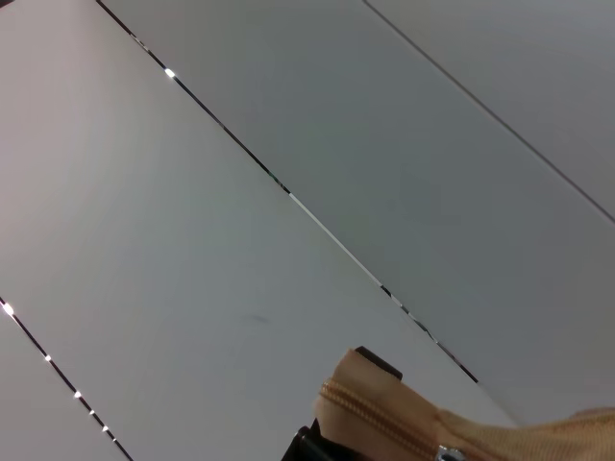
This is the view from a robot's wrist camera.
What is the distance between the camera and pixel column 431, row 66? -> The depth is 571 millimetres.
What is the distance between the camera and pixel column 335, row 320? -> The depth is 859 millimetres.
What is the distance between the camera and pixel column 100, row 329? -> The depth is 804 millimetres.
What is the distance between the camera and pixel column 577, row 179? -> The depth is 538 millimetres.
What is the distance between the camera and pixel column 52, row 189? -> The depth is 860 millimetres.
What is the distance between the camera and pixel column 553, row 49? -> The depth is 477 millimetres.
